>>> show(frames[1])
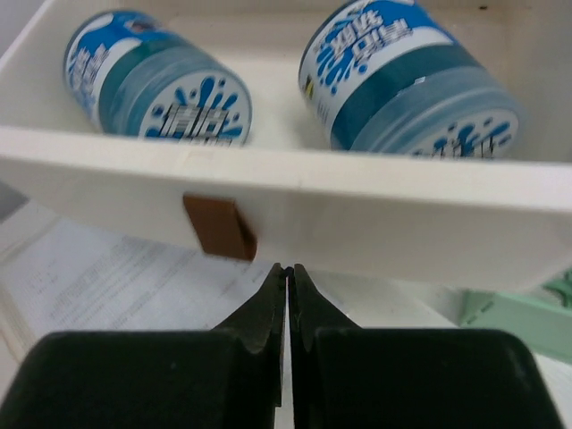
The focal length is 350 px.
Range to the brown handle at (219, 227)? 13.0 cm
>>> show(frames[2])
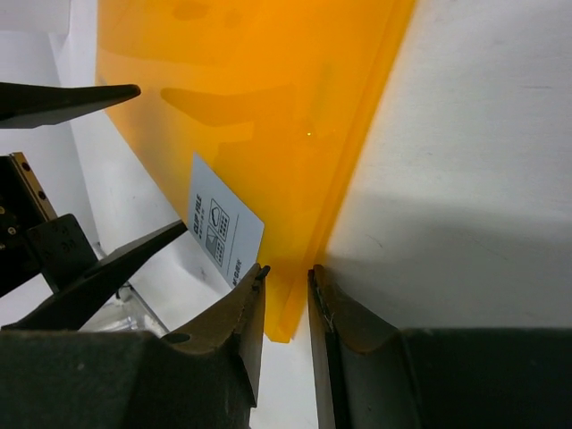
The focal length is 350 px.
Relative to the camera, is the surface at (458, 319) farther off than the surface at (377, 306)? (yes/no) no
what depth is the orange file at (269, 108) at 14.1 cm
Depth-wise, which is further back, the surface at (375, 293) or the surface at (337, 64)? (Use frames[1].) the surface at (375, 293)
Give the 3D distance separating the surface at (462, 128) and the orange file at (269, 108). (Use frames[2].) 7.7 cm
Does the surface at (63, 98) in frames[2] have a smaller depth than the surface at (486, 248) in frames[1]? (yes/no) no
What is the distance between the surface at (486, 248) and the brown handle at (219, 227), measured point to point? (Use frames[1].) 9.0 cm
